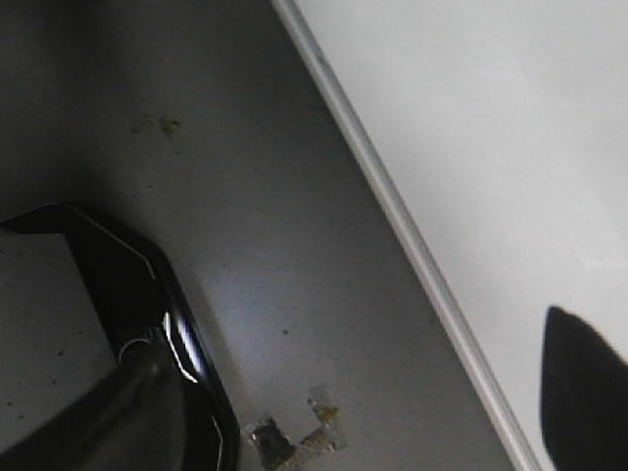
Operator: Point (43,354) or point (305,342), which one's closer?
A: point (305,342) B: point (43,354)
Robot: B: point (43,354)
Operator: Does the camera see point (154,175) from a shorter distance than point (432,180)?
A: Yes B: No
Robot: B: No
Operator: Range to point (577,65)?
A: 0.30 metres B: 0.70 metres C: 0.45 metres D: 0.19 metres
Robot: A: 0.30 metres
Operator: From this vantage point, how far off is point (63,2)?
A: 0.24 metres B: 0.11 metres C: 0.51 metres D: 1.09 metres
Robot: D: 1.09 metres
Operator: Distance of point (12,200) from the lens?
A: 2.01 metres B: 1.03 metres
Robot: B: 1.03 metres
